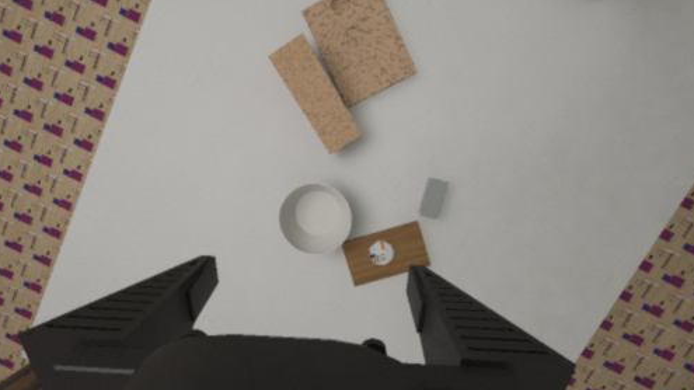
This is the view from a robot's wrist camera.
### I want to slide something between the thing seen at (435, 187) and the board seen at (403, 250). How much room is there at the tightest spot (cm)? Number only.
1.2

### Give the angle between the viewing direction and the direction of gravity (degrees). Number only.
8

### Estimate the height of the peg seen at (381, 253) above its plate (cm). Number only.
0.7

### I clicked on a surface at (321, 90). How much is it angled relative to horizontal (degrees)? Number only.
13

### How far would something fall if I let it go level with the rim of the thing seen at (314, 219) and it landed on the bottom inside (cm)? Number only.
4.1

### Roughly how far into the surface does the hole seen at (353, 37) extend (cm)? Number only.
0.4

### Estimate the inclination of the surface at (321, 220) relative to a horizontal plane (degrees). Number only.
0

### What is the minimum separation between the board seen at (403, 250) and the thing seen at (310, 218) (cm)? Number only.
2.0

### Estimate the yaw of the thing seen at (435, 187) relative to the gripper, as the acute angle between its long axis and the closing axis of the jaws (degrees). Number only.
78

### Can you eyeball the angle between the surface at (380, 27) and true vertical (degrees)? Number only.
90

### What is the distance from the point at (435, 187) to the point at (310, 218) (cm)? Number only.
19.0

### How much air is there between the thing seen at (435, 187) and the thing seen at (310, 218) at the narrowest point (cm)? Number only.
10.5

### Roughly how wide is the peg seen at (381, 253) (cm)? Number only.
3.6

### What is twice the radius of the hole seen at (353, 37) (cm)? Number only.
2.7

